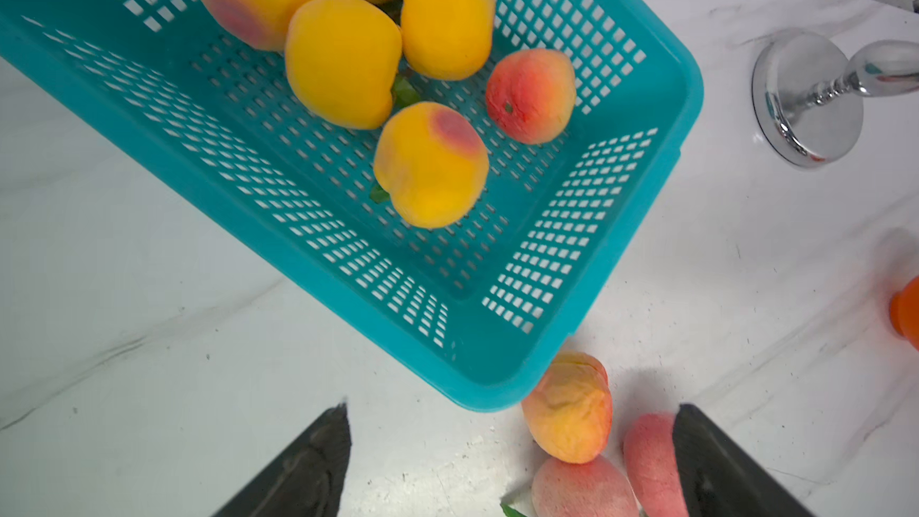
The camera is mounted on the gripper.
Is 100mm of forward travel enough to carry the fingertips beyond the point where they line up with the yellow peach at (431,161)?
Options: No | Yes
Answer: No
To put the teal basket at (473,295) at the orange-pink peach at (530,86), which way in the frame must it move? Answer with up or down.
Options: down | up
Answer: up
Picture-wise, does getting the teal basket at (473,295) to the wrinkled orange-yellow toy peach at (568,406) require moving it down or up?
Options: up | down
Answer: down
Which way in the image, up or down, should the robot move the wrinkled orange-yellow toy peach at (568,406) to put it at the yellow peach at (431,161)?
Options: up | down
Answer: up
Looking at the picture, is the teal basket at (473,295) to the right or to the left of the fingertips?
Options: left | right
Answer: left
Which side should the wrinkled orange-yellow toy peach at (568,406) be moved toward, right or left in this photo, to come in line with the gripper?
Options: right | left
Answer: left
As seen in the frame, on which horizontal side of the fingertips is the orange-pink peach at (530,86)?
Options: left | right
Answer: right
Should the gripper translate right or left in the image frame to decrease separation from the yellow peach at (431,161)?
Options: right | left
Answer: left
